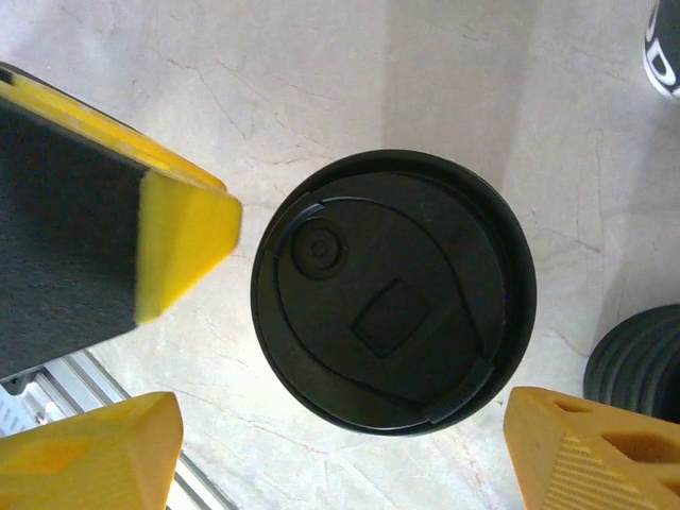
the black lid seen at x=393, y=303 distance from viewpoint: 115 millimeters
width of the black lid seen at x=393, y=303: 81 millimeters
